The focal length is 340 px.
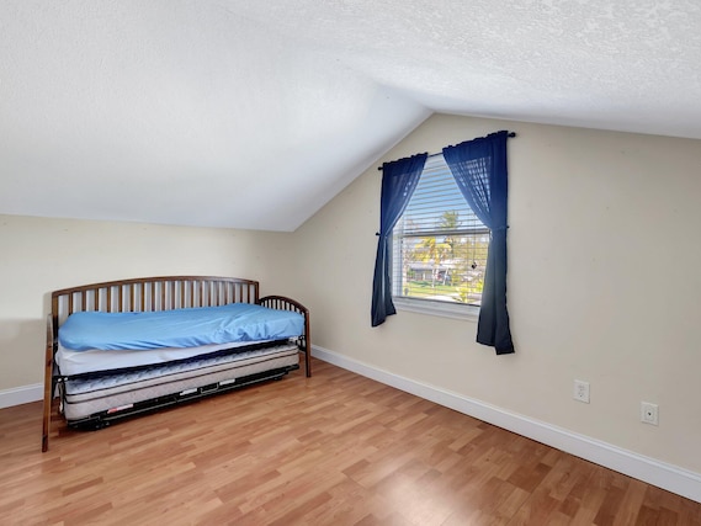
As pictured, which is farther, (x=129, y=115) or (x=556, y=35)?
(x=129, y=115)

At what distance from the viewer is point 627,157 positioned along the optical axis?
1968 millimetres

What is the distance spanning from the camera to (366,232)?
3.38 metres

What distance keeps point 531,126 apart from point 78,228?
3.63 meters

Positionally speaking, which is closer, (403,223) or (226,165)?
(226,165)

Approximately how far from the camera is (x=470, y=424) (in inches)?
97.0

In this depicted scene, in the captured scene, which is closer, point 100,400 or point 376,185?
point 100,400

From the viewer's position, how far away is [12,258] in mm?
2491

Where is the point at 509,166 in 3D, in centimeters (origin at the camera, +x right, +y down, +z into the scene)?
(110, -67, 242)

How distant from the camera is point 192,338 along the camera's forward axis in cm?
246

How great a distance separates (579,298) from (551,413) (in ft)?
2.48

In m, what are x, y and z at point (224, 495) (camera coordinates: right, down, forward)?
(-0.62, 1.14, 1.62)

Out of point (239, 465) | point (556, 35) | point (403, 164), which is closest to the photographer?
point (556, 35)

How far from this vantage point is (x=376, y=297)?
10.3 feet

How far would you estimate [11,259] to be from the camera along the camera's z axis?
249cm

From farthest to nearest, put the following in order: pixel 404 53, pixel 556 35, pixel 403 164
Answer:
pixel 403 164, pixel 404 53, pixel 556 35

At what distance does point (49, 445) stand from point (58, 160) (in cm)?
178

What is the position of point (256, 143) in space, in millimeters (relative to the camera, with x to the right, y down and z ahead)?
(-703, -890, 2481)

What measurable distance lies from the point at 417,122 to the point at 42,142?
8.67 ft

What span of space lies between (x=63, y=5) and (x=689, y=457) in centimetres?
355

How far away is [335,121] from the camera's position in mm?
2507

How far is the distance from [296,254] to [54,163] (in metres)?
2.54

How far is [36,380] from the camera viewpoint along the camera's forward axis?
2586mm
